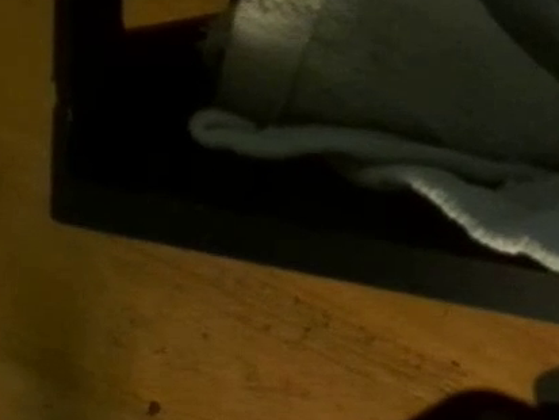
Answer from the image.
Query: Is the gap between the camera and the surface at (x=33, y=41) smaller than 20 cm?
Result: no
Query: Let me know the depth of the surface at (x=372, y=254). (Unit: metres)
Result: Somewhere near 0.20 m.
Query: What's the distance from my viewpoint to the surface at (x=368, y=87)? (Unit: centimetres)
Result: About 20 cm.
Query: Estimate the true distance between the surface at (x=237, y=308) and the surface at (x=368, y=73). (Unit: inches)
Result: Approximately 7 in.
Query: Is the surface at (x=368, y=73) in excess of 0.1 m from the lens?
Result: yes
